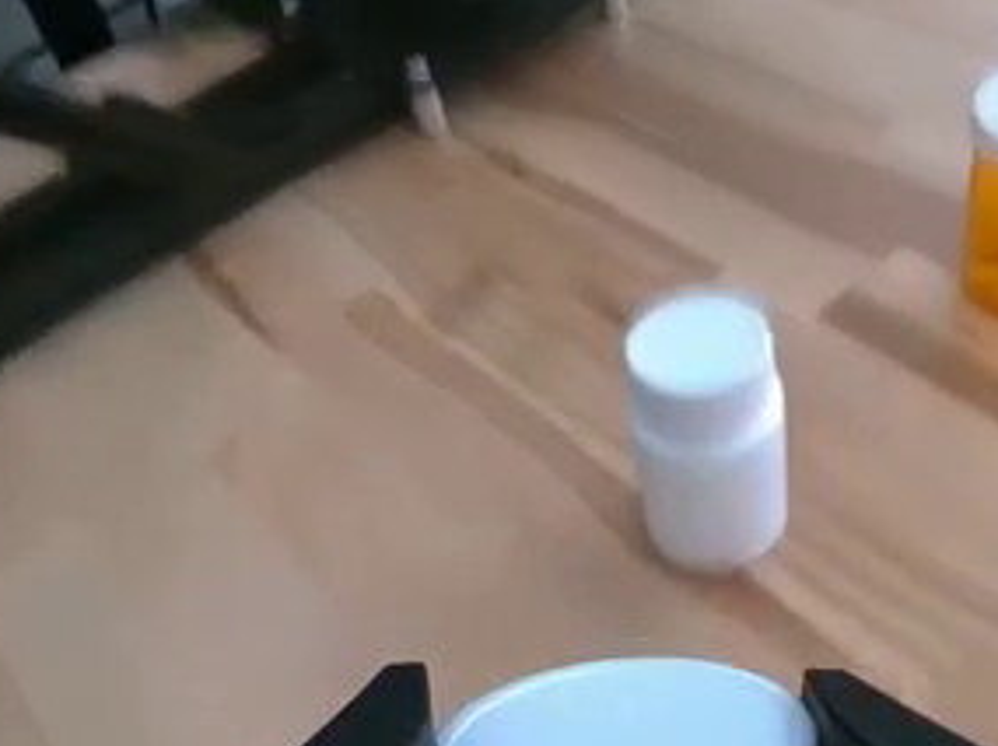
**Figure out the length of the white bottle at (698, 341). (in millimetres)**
77mm.

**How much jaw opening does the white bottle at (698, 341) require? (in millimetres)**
37mm.

